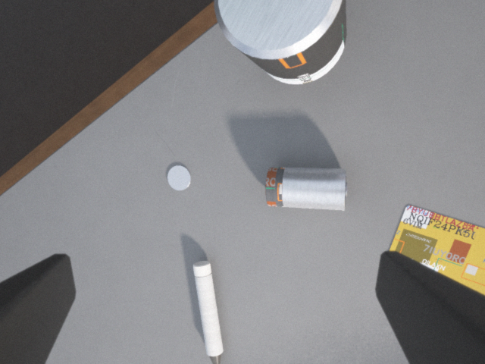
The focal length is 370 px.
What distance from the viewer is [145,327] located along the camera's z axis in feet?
1.25

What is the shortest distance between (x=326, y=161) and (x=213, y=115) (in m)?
0.11

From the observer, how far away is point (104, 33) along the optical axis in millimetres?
829

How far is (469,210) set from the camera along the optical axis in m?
0.29

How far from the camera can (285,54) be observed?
8.20 inches

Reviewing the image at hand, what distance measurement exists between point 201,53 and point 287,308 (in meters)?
0.25

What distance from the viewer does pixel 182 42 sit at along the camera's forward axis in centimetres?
99.8

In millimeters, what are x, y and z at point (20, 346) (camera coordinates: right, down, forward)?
(-48, 36, 76)

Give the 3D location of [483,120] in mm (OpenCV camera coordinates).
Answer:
(177, -45, 280)

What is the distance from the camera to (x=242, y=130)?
0.33 metres

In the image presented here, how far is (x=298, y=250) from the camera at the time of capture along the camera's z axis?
1.077ft

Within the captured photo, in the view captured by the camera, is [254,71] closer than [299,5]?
No

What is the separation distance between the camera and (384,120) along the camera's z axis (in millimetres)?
298

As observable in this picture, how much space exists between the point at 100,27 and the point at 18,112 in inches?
13.25

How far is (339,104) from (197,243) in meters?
0.18
